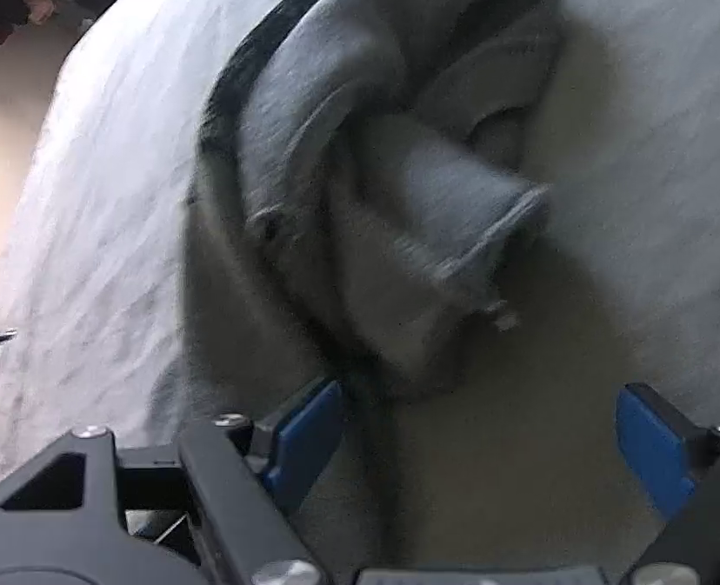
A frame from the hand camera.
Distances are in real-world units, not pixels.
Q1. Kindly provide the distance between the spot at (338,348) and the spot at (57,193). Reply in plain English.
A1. A straight line from the spot at (338,348) to the spot at (57,193) would be 95.2 cm long.

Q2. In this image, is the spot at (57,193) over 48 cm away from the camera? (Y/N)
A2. Y

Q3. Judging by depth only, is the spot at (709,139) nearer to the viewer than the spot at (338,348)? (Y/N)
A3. Y

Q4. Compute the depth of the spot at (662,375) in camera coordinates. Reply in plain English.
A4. The z-distance from the camera to the spot at (662,375) is 15.3 cm.

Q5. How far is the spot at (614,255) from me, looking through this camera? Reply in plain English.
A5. The depth of the spot at (614,255) is 17.7 cm.

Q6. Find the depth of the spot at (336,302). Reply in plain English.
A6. Seen from the camera, the spot at (336,302) lies at a depth of 19.9 cm.

